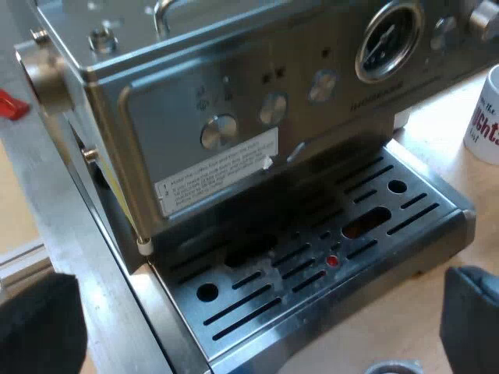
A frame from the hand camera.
Working up from the photo's lower edge, would the red clamp at pixel <12, 108> be met sooner than the white label at pixel <181, 190>?
Options: no | yes
no
Is the white label at pixel <181, 190>'s pixel column index in the image higher than the red clamp at pixel <12, 108>'s?
Options: no | yes
yes
If the red clamp at pixel <12, 108> were knocked straight sideways toward the farther of the photo's left and right edges, which edge would it head for, right or left?
Options: left | right
right
